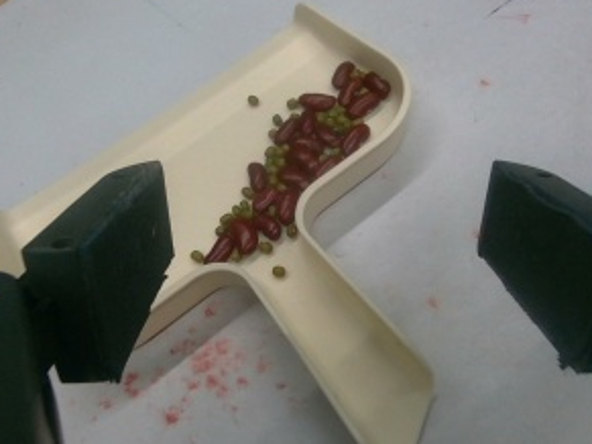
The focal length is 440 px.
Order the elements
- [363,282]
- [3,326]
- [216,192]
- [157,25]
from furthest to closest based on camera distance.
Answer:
[157,25], [216,192], [363,282], [3,326]

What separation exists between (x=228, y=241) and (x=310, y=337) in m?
0.05

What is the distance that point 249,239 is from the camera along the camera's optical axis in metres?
0.17

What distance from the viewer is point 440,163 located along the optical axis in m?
0.17

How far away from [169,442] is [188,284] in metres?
0.05

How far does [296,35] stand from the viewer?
0.22 metres

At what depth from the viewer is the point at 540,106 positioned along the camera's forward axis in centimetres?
17.1

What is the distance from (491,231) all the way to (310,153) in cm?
9.3

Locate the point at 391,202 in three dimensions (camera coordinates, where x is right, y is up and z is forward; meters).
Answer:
(0.036, 0.007, 0.165)

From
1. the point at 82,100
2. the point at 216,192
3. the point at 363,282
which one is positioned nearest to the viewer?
the point at 363,282

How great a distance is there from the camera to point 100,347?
0.243ft

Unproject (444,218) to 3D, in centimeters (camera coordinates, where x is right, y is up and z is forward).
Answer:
(5.3, 0.1, 15.7)

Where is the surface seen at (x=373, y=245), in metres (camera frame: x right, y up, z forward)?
(0.028, -0.008, 0.158)

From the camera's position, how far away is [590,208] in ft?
0.26

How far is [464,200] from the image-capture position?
0.16 meters

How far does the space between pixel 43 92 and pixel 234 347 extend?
199 mm

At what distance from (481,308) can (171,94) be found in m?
0.18

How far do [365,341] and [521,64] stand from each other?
0.442 feet

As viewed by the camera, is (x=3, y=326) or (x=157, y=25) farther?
(x=157, y=25)

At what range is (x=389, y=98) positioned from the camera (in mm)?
186

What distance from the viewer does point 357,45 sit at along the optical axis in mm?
189

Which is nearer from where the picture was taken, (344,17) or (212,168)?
(212,168)

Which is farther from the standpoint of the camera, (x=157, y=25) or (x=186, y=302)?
(x=157, y=25)
